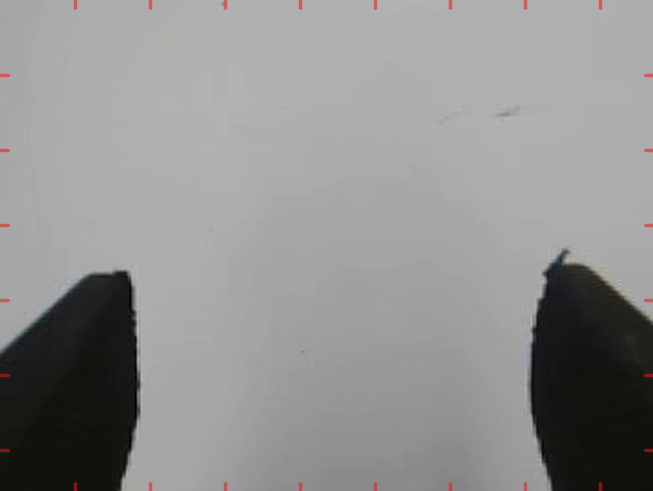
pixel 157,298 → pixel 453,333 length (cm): 11
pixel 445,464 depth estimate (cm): 31
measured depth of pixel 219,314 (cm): 33
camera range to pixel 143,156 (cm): 36
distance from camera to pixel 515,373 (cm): 32
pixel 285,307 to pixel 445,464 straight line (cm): 8
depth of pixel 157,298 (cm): 33
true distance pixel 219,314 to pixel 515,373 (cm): 11
